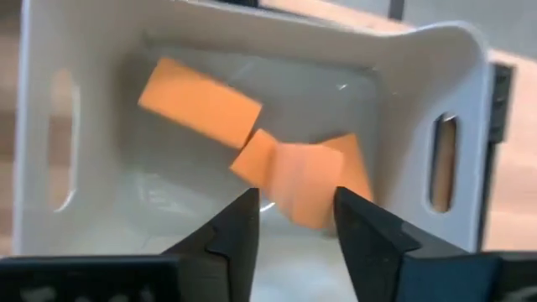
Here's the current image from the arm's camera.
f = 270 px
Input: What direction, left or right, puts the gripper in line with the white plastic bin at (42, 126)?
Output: Left, I think.
